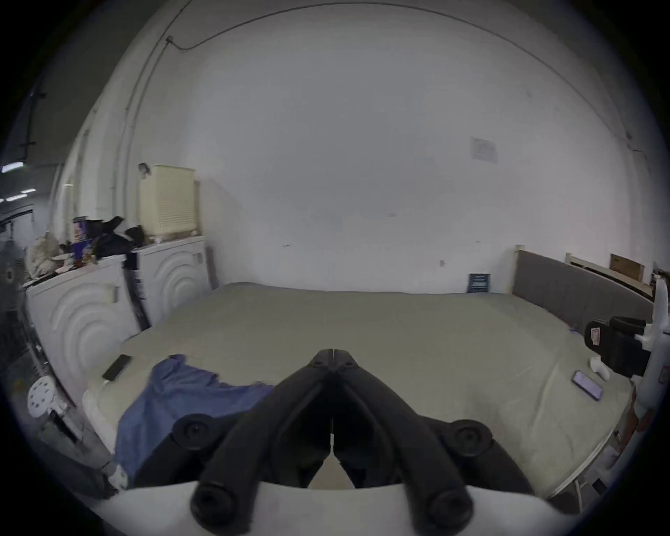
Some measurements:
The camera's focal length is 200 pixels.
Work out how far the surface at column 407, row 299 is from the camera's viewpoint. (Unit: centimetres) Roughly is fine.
104 centimetres
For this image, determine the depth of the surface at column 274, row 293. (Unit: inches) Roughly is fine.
44 inches
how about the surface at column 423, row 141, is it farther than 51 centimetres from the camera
yes
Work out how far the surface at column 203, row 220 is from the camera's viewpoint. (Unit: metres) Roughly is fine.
1.26 metres
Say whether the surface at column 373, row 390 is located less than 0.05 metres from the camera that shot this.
no
